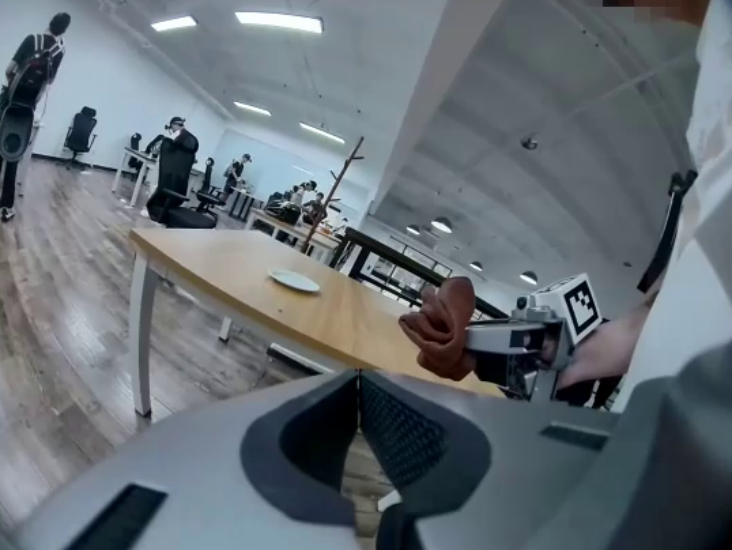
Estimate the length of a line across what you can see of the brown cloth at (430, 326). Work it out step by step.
Actual span ~ 6.3 cm
Opposite edges: (401, 326), (464, 328)
Span in pixels = sqrt((464 - 401)**2 + (328 - 326)**2) = 63 px
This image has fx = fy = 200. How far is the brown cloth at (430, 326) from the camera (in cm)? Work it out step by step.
Distance = focal length * actual span / span in pixels = 200 * 6.3 / 63 = 20.0 cm
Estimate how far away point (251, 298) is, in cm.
40.8
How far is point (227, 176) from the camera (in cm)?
488.9
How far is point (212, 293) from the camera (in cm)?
37.3
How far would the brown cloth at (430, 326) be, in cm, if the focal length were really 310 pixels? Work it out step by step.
Distance = focal length * actual span / span in pixels = 310 * 6.3 / 63 = 31.0 cm
